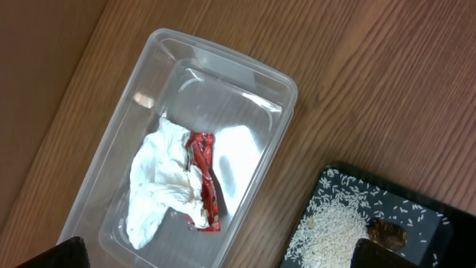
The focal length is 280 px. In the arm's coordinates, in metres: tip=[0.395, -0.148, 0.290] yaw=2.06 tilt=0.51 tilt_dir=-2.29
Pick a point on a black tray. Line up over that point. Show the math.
Black tray: at (450, 222)
Spot straight below the gripper: (260, 186)
Gap right in the picture ≈ 0.229 m
Gap up in the picture ≈ -0.038 m
Picture right, in the arm's axes = (cos(yaw), sin(yaw)) = (cos(2.06), sin(2.06)) = (-0.470, 0.883)
Picture up, in the arm's axes = (-sin(yaw), cos(yaw)) = (-0.883, -0.470)
Move = gap right × picture right + gap up × picture up = 0.229 × (-0.470, 0.883) + (-0.038) × (-0.883, -0.470) = (-0.074, 0.220) m
Goal = tip + move = (0.395, -0.148) + (-0.074, 0.220) = (0.321, 0.072) m
Length of the move = √((-0.074)² + 0.220²) = 0.232 m
Lined up before moving (within 0.02 m)? 0.232 ≥ 0.02, so no
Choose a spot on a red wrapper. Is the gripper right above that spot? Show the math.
Red wrapper: at (206, 185)
Spot straight below the gripper: (260, 186)
Gap right in the picture ≈ -0.071 m
Gap up in the picture ≈ 0.003 m
Picture right, in the arm's axes = (cos(yaw), sin(yaw)) = (cos(2.06), sin(2.06)) = (-0.470, 0.883)
Picture up, in the arm's axes = (-sin(yaw), cos(yaw)) = (-0.883, -0.470)
Move = gap right × picture right + gap up × picture up = -0.071 × (-0.470, 0.883) + 0.003 × (-0.883, -0.470) = (0.031, -0.064) m
Goal = tip + move = (0.395, -0.148) + (0.031, -0.064) = (0.426, -0.212) m
Length of the move = √(0.031² + (-0.064)²) = 0.071 m
Lined up (within 0.02 m)? 0.071 ≥ 0.02, so no
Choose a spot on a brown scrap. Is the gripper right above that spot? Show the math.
Brown scrap: at (387, 234)
Spot straight below the gripper: (260, 186)
Gap right in the picture ≈ 0.156 m
Gap up in the picture ≈ -0.055 m
Picture right, in the arm's axes = (cos(yaw), sin(yaw)) = (cos(2.06), sin(2.06)) = (-0.470, 0.883)
Picture up, in the arm's axes = (-sin(yaw), cos(yaw)) = (-0.883, -0.470)
Move = gap right × picture right + gap up × picture up = 0.156 × (-0.470, 0.883) + (-0.055) × (-0.883, -0.470) = (-0.025, 0.164) m
Goal = tip + move = (0.395, -0.148) + (-0.025, 0.164) = (0.370, 0.016) m
Length of the move = √((-0.025)² + 0.164²) = 0.166 m
Lined up (within 0.02 m)? 0.166 ≥ 0.02, so no
